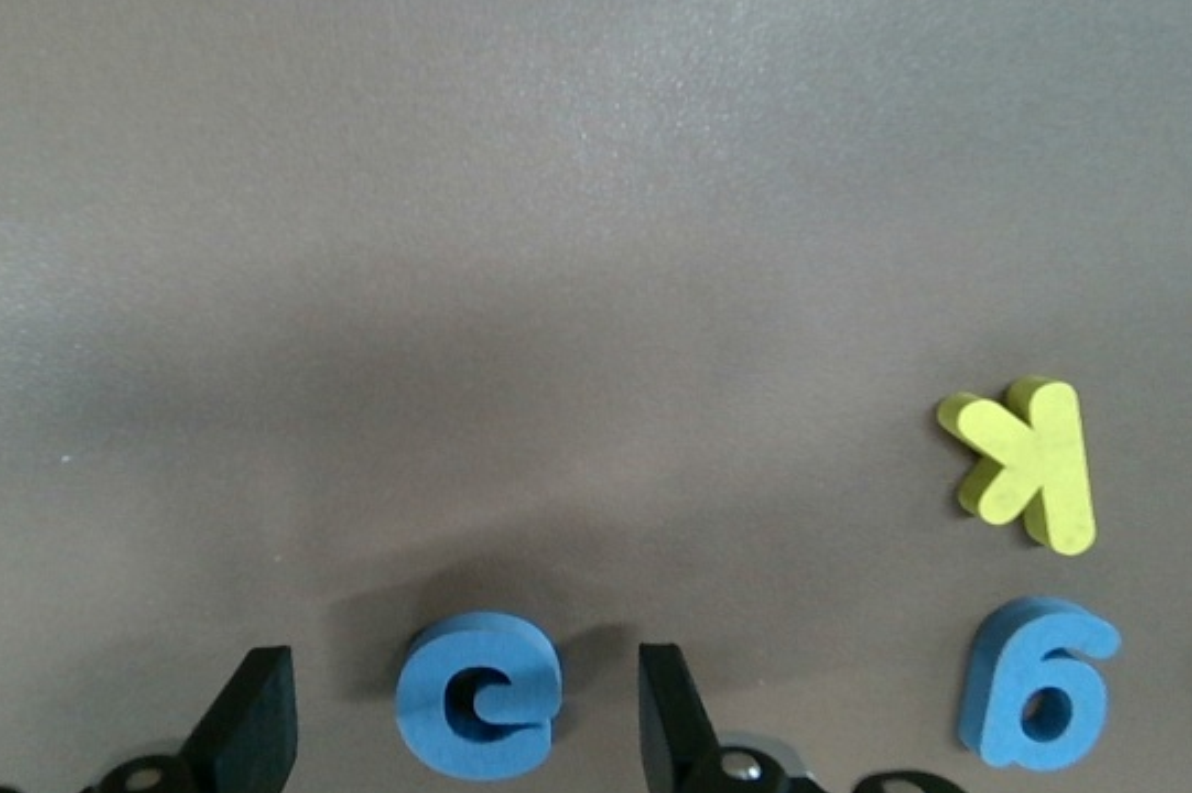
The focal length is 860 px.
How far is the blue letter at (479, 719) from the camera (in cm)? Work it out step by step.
Actual span ~ 3.3 cm
Opposite edges: (479, 611), (479, 780)
Span in pixels = 780 - 611 = 169 px
Distance = focal length * actual span / span in pixels = 860 * 3.3 / 169 = 16.8 cm
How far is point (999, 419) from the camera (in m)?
0.15
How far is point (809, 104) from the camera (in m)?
0.15
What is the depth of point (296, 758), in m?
0.17
